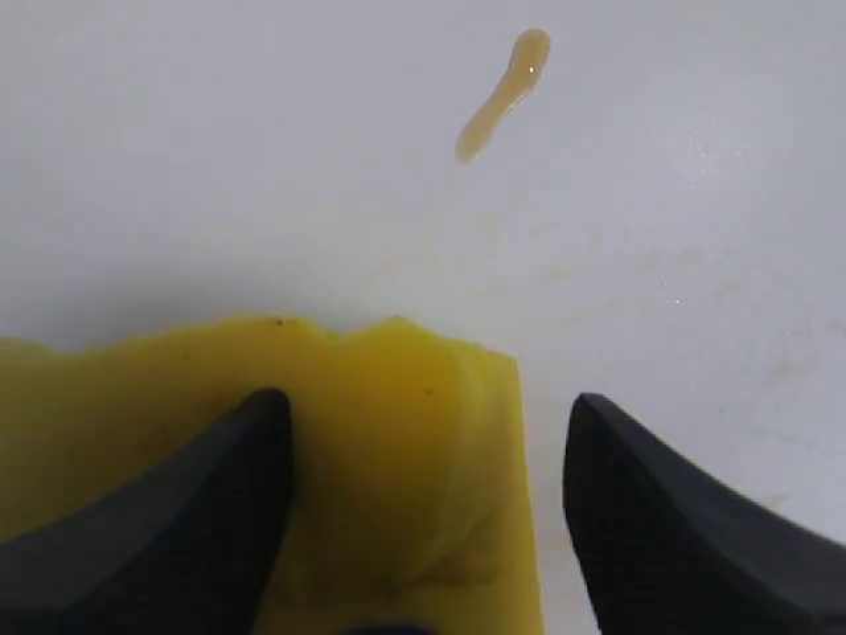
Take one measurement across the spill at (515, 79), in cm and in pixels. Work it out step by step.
True size ≈ 4.5 cm
Edges: (467, 160), (545, 31)
Apparent size = √((545 - 467)² + (160 - 31)²) = 151 px
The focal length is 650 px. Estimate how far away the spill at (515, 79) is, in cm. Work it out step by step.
Distance from the camera = focal length × true size / apparent size = 650 × 4.5 / 151 = 19.4 cm
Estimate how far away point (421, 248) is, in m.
0.183
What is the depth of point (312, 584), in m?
0.119
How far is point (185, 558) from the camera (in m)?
0.073
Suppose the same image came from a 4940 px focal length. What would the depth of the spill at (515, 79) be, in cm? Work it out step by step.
Distance from the camera = focal length × true size / apparent size = 4940 × 4.5 / 151 = 147.2 cm
